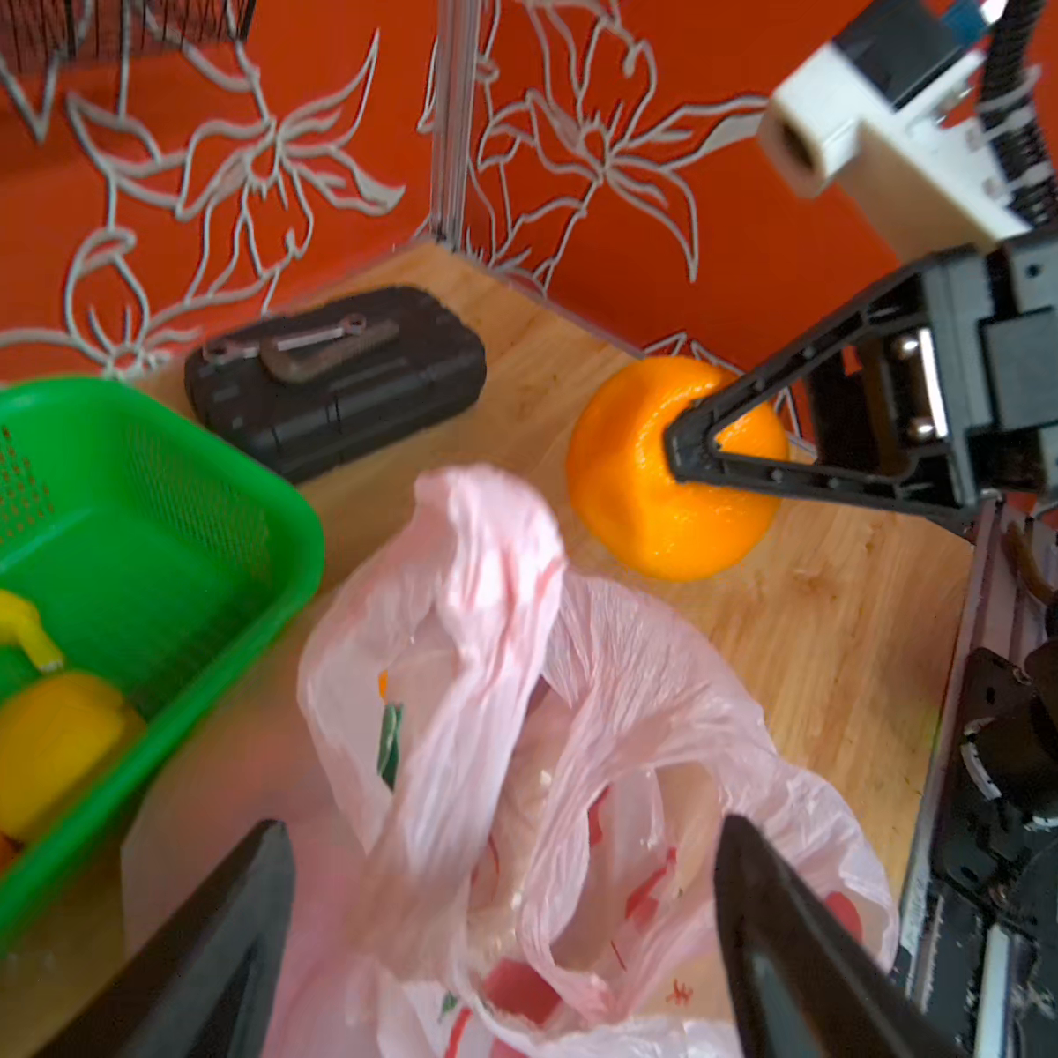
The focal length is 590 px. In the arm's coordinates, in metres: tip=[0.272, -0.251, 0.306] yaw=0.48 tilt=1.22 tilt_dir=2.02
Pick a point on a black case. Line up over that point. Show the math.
Black case: at (338, 404)
Where the gripper would land: (435, 1022)
Gap right in the image ≈ -0.105 m
Gap up in the image ≈ 0.358 m
Image right, in the arm's axes = (cos(yaw), sin(yaw)) = (cos(0.48), sin(0.48)) = (0.887, 0.462)
Image up, in the arm's axes = (-sin(yaw), cos(yaw)) = (-0.462, 0.887)
Move = gap right × image right + gap up × image up = -0.105 × (0.887, 0.462) + 0.358 × (-0.462, 0.887) = (-0.259, 0.269) m
Goal = tip + move = (0.272, -0.251) + (-0.259, 0.269) = (0.013, 0.018) m
Distance to move = √((-0.259)² + 0.269²) = 0.373 m
Lined up before the move (within 0.02 m)? 0.373 ≥ 0.02, so no
